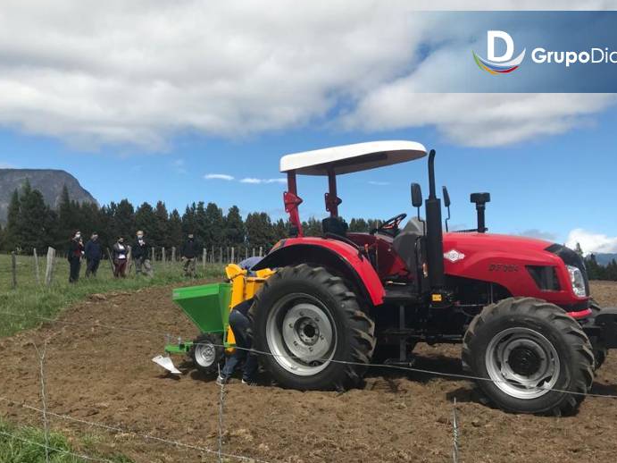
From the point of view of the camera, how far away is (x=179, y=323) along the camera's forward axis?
9934 millimetres

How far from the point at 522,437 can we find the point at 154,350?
17.2 feet

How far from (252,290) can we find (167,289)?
7999 millimetres

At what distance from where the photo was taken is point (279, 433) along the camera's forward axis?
4.38 meters

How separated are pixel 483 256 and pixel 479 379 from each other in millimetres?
1246

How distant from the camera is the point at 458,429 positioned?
4.35 m

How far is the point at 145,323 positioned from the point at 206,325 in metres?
3.64

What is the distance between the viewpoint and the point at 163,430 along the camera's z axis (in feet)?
14.8

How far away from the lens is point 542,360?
15.7ft

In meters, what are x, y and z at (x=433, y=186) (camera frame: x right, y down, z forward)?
(1.18, -0.43, 5.46)

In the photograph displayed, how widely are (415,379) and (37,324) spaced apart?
6.95 meters

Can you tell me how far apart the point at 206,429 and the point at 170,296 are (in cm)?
855

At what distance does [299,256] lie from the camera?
6203mm

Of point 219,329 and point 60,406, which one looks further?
point 219,329

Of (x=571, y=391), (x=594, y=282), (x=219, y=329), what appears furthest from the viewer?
(x=594, y=282)

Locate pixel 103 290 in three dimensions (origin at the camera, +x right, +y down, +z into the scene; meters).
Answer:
(-4.67, 1.33, 12.93)

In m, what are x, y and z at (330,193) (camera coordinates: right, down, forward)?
(0.25, -0.43, 6.48)

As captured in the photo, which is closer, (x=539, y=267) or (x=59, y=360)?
(x=539, y=267)

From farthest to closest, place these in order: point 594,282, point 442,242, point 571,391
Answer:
point 594,282, point 442,242, point 571,391

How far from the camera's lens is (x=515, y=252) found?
5397 millimetres

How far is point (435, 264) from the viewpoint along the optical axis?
5.44m

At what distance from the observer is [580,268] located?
5476 mm

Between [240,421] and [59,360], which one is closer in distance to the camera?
[240,421]
